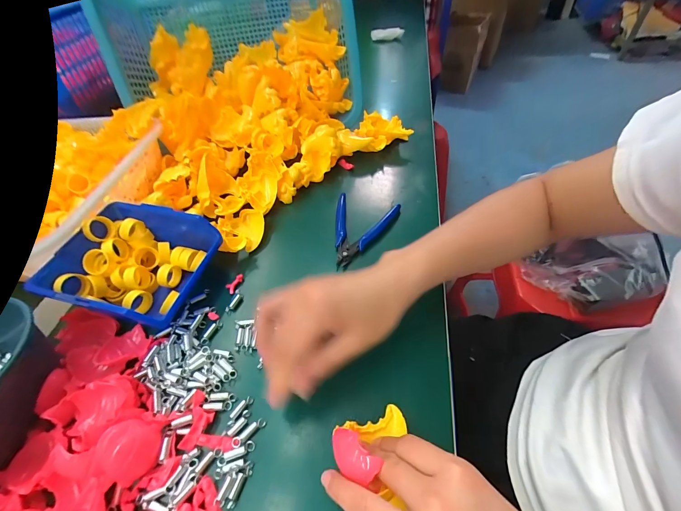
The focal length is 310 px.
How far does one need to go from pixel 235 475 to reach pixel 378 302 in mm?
164

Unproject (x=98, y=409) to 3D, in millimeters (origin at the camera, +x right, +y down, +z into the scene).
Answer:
(-198, 126, 253)

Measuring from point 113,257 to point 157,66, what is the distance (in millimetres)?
305

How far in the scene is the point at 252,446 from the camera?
24.4 cm

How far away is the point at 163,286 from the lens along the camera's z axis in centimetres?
33.1

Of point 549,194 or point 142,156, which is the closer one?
point 549,194

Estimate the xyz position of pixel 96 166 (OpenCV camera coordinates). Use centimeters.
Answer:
(-31.7, -11.6, 40.1)

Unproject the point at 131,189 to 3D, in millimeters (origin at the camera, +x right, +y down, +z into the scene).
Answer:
(-262, -83, 388)

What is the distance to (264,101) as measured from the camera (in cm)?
46.1

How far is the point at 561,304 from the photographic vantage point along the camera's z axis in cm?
60.7

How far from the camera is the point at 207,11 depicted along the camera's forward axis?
485 millimetres

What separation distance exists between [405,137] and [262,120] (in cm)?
22.6

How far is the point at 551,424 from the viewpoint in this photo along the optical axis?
27.7 centimetres

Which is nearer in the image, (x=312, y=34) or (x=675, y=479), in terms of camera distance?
(x=675, y=479)

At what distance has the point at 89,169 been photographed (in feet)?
1.291

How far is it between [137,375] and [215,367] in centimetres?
6.9

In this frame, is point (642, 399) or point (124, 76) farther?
point (124, 76)

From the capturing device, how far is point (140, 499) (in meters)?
0.222

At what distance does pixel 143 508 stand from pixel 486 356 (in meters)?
0.358

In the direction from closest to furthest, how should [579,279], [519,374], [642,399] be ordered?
1. [642,399]
2. [519,374]
3. [579,279]

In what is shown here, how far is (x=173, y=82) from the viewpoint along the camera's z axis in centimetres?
45.9

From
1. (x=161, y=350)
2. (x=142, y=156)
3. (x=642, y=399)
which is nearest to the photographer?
(x=642, y=399)

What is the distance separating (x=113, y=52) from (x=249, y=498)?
0.530m
